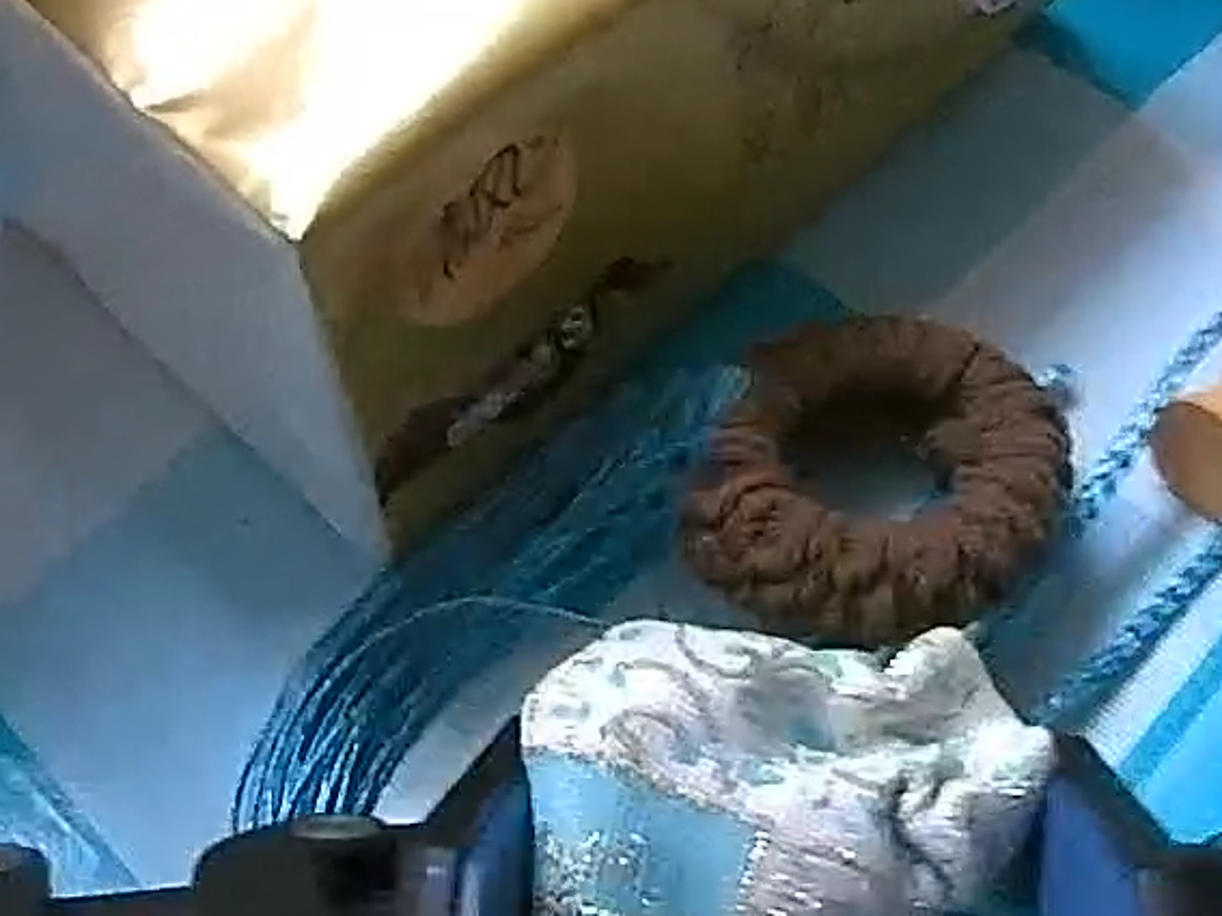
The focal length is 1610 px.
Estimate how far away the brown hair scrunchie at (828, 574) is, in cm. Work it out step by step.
Physical span ≈ 3.8 cm
Opposite edges: (727, 416), (1040, 555)
Apparent span = √((1040 − 727)² + (555 − 416)²) = 342 px
Distance from the camera = focal length × physical span ÷ apparent span = 1610 × 3.8 ÷ 342 = 17.9 cm
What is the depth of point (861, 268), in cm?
21.5
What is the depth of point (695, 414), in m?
0.199
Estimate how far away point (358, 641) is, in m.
0.179
